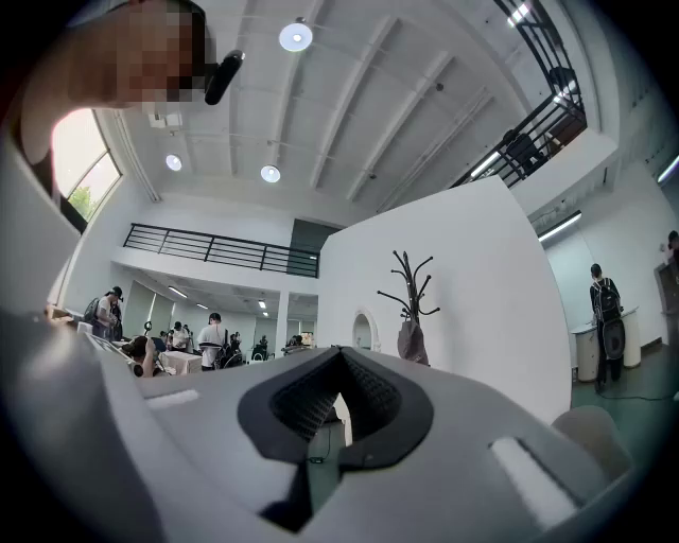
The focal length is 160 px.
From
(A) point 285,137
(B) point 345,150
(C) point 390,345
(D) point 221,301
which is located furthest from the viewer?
(D) point 221,301

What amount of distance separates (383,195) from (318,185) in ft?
8.163

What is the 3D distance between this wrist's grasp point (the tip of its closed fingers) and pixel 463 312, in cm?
106.7

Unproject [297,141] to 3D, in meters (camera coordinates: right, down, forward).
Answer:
(-1.305, -3.771, 3.908)

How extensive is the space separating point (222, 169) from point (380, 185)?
18.671ft

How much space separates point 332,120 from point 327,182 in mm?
2209

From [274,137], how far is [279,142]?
22.4cm

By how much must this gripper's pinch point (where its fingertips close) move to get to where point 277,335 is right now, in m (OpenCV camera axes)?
(-1.525, 1.530, 3.399)

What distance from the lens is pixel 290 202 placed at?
207.48 inches

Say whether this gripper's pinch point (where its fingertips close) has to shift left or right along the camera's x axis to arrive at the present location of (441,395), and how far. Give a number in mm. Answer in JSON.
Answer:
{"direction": "right", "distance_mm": 43}

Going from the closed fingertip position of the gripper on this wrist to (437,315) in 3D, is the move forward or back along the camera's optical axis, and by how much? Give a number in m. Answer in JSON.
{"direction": "forward", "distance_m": 0.902}

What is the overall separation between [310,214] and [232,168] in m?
3.270

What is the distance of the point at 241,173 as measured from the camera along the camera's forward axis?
181.86 inches

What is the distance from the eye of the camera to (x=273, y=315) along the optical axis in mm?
6259

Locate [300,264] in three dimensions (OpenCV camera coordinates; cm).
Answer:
(-119.7, -13.5, 458.0)

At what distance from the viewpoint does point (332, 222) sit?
5553 millimetres

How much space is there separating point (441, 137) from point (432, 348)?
18.171 ft

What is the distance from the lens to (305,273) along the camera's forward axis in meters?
4.534

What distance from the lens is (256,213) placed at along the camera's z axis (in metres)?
4.693

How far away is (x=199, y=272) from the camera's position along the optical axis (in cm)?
340.4

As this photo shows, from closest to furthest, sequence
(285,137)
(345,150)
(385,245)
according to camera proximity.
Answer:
(385,245)
(285,137)
(345,150)

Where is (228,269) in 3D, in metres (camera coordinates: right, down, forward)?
(-2.977, 0.018, 3.710)

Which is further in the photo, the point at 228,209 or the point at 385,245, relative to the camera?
the point at 228,209

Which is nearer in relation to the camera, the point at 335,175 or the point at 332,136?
the point at 332,136

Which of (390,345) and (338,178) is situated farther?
(338,178)

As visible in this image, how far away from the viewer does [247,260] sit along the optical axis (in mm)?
4053

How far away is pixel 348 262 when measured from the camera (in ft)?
8.827
